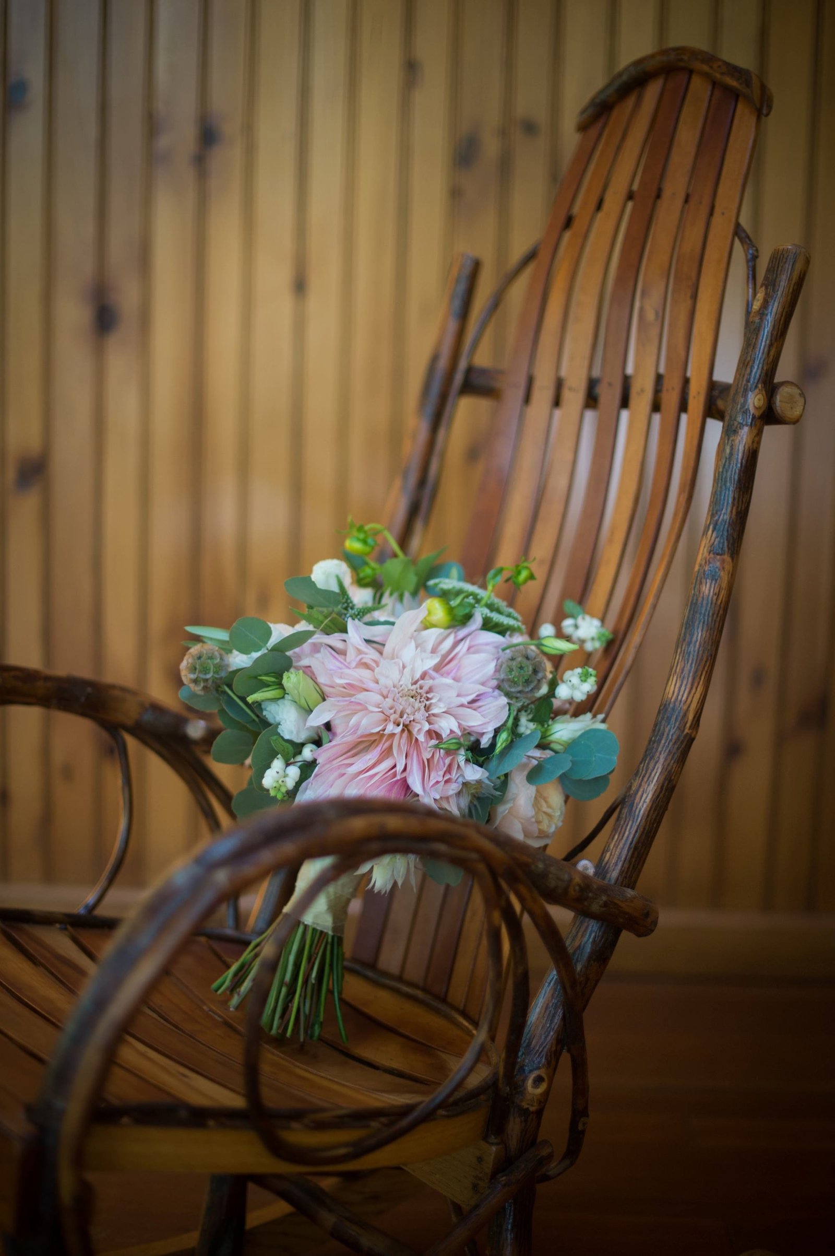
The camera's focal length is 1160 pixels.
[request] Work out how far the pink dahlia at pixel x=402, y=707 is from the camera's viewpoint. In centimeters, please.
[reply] 77.5 centimeters
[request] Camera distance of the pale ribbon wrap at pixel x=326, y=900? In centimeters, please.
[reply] 78.4 centimeters
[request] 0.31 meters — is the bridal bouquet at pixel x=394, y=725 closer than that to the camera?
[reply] No
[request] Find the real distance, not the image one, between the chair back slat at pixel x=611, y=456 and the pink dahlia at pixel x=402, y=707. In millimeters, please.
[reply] 417 millimeters
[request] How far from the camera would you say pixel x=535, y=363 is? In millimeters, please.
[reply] 1130 millimeters
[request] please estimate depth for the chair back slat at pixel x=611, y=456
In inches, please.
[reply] 42.4 inches
